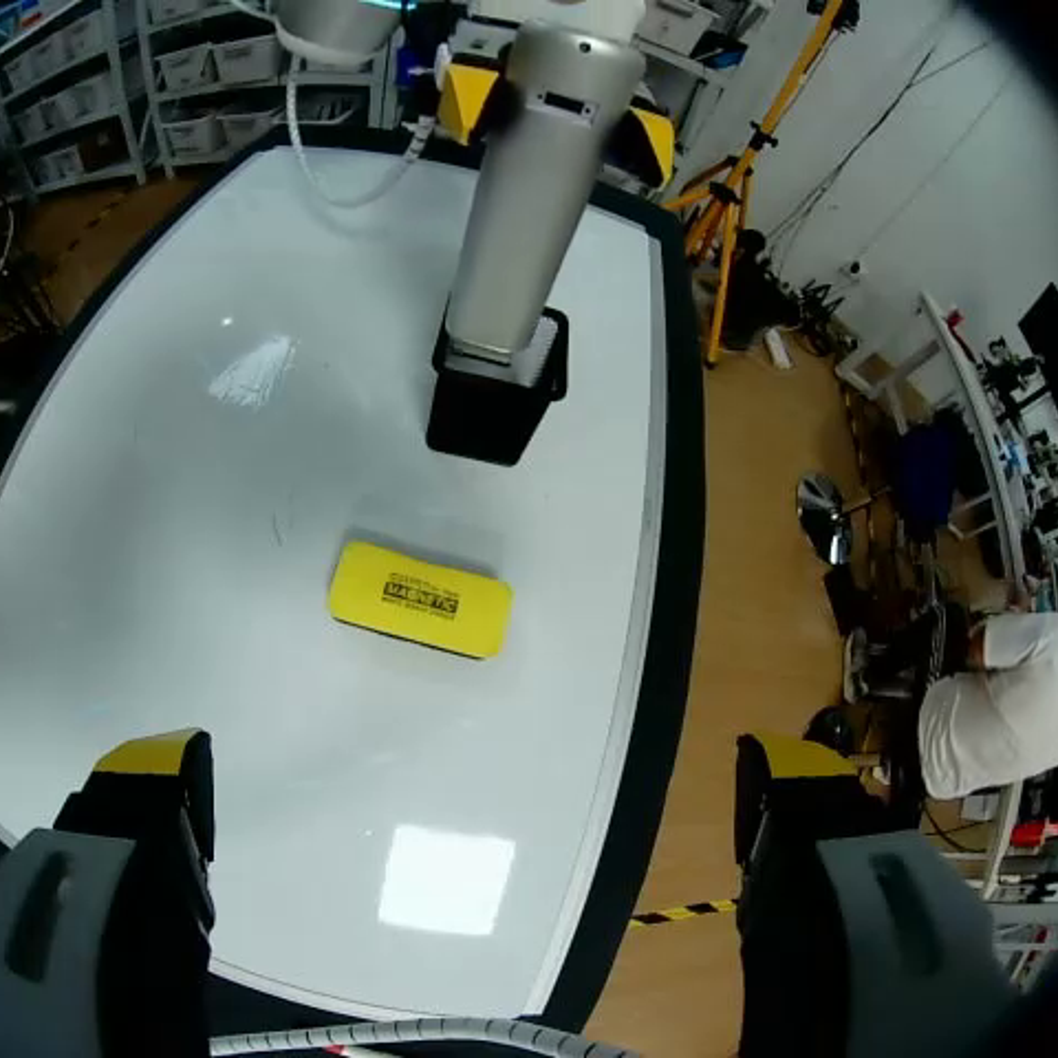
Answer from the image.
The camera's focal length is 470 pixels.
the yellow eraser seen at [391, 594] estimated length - 10.8 cm.
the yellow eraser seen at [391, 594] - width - 4.7 cm.
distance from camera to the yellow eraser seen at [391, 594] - 27.5 cm.
